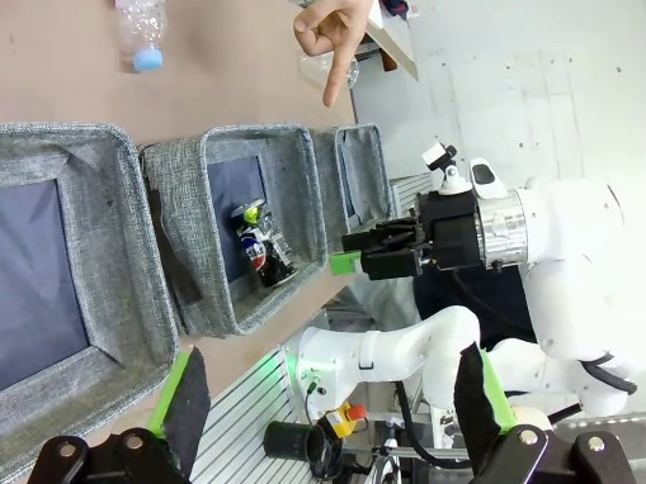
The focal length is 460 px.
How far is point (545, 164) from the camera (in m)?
3.140
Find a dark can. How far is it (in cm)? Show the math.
Position in the image: (267, 248)
Endpoints: (244, 204), (282, 280)
Apparent size = √((282 − 244)² + (280 − 204)²) = 85 px
True size ≈ 11.1 cm
Depth = focal length × true size ÷ apparent size = 460 × 11.1 ÷ 85 = 60.1 cm
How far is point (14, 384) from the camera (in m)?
0.311
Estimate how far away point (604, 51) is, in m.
2.716
